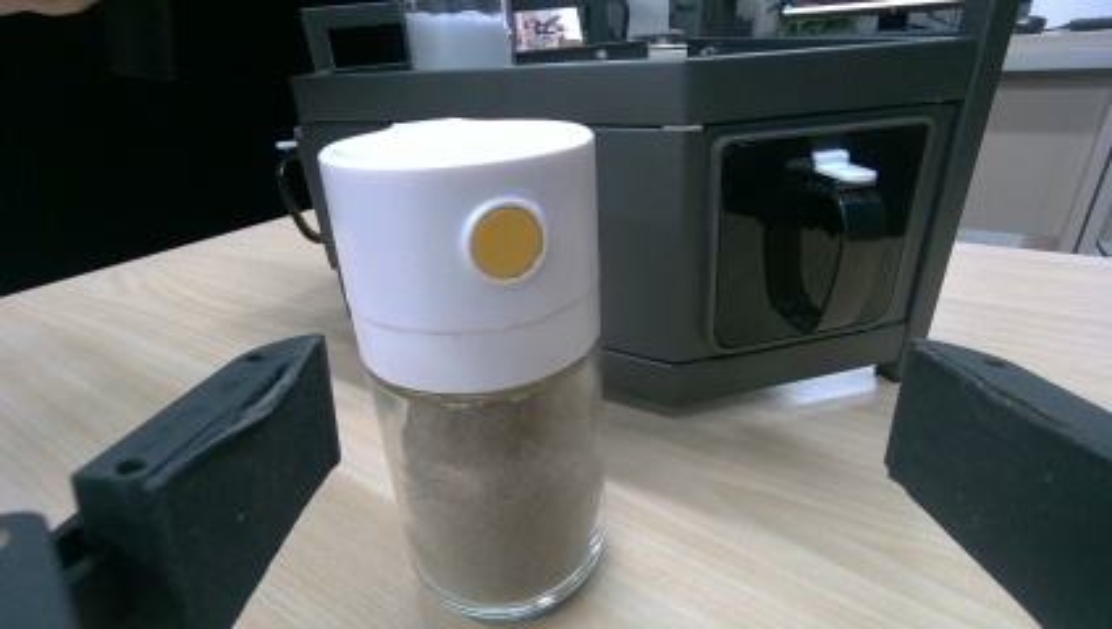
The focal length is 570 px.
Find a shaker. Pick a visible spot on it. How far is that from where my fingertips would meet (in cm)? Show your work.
Where the fingertips would meet: at (600, 348), depth ≈ 11.2 cm
Shaker: at (460, 195), depth ≈ 9.9 cm
Forward = object depth - fingertip depth = 9.9 - 11.2 = -1.3 cm
Right of the fingertips ≈ -2.5 cm
Down from the fingertips ≈ -2.7 cm
Distance = √(forward² + right² + down²) = √((-1.3)² + (-2.5)² + (-2.7)²) = 3.9 cm
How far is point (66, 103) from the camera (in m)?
0.67
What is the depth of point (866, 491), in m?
0.20
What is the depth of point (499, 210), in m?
0.10
